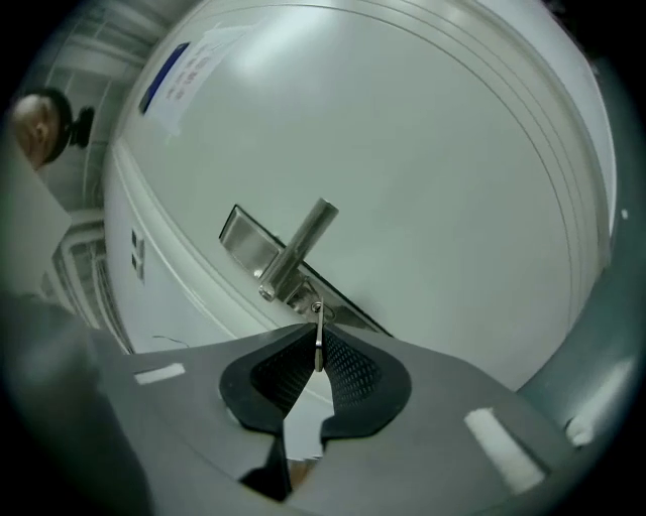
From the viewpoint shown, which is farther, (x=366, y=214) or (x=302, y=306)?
(x=302, y=306)

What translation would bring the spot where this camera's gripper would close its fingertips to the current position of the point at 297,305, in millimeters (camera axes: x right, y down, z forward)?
(-30, 22, 112)

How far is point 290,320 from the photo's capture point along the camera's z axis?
23.9cm

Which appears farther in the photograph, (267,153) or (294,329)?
(267,153)

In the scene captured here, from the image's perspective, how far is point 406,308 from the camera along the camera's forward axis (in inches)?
7.88

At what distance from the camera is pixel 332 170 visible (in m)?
0.173

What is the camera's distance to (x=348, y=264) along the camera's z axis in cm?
19.9

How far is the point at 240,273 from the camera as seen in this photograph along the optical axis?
23.5cm

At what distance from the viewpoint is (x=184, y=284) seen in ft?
0.838

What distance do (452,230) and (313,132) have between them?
0.720 feet

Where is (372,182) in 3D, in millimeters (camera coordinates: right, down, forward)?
(61, -87, 168)

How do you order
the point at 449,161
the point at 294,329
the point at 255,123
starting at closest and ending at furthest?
1. the point at 294,329
2. the point at 449,161
3. the point at 255,123

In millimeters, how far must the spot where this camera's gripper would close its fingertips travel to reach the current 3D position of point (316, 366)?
31

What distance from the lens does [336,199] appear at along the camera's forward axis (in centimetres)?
18.1

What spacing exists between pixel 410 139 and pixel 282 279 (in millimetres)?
225

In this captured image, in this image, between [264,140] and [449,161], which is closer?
[449,161]

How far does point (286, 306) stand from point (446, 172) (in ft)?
0.973

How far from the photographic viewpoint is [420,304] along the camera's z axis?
7.67 inches

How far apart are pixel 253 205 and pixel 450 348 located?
0.408 m

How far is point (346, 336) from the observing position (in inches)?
3.43

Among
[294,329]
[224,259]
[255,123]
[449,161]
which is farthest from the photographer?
[224,259]

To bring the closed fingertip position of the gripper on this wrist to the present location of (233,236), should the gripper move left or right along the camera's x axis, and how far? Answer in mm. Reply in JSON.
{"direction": "left", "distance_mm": 127}

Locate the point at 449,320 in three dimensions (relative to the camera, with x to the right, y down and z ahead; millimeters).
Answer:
(203, 105, 191)

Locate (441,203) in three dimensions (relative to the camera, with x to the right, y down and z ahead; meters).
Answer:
(0.150, -0.066, 0.157)

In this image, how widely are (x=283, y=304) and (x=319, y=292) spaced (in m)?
0.070

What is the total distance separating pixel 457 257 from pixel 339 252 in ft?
0.541

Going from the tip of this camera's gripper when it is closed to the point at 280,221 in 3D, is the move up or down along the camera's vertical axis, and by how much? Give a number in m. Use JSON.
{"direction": "up", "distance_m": 0.099}
